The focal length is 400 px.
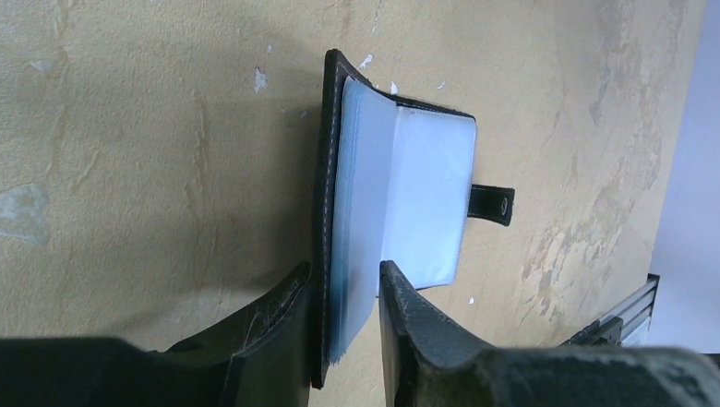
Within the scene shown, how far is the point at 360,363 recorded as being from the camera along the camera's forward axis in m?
0.217

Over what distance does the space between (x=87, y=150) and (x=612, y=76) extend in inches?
16.97

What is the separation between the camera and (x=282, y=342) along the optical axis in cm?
8.2

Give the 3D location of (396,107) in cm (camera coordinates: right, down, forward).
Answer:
(1.6, -4.3, 17.7)

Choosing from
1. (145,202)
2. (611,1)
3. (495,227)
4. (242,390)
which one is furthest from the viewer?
(611,1)

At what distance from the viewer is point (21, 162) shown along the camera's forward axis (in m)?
0.110

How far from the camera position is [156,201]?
0.134m

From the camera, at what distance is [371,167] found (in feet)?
0.481

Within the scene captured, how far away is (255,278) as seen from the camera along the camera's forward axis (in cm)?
16.4

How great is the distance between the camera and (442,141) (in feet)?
0.661

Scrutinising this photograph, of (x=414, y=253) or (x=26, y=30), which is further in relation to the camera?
(x=414, y=253)

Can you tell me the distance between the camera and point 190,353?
0.216ft

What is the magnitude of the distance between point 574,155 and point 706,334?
509mm

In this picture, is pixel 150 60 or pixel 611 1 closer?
pixel 150 60

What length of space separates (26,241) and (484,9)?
238 millimetres

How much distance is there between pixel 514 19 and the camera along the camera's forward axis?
0.824 feet

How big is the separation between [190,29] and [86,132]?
46 millimetres

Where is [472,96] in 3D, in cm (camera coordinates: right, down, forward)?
(6.7, -6.4, 23.6)

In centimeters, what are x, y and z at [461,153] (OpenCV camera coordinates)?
(5.5, -2.7, 21.3)

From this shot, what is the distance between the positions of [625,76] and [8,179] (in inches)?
19.19

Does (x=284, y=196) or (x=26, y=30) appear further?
(x=284, y=196)

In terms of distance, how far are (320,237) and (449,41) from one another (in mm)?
149

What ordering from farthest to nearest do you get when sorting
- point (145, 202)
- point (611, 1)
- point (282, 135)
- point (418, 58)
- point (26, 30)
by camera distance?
1. point (611, 1)
2. point (418, 58)
3. point (282, 135)
4. point (145, 202)
5. point (26, 30)
